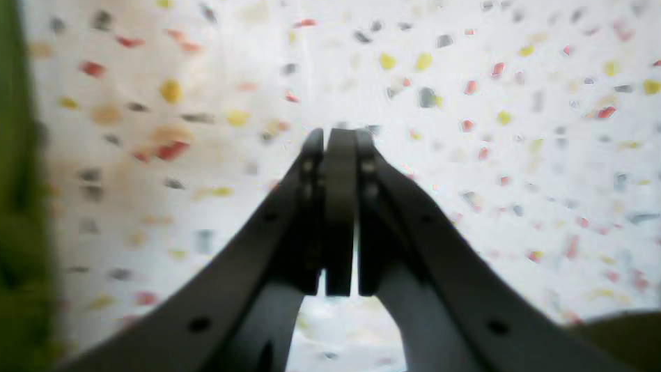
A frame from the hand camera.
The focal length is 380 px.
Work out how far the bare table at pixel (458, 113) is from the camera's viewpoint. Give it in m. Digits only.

0.256

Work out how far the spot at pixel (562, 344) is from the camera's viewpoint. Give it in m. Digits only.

0.053

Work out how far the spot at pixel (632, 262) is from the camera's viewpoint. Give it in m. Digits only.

0.305

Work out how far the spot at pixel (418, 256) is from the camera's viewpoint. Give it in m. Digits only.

0.072

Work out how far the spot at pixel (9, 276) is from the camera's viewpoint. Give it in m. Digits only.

0.198

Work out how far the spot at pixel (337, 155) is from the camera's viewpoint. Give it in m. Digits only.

0.099

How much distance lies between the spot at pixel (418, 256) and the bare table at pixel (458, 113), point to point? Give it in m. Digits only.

0.207

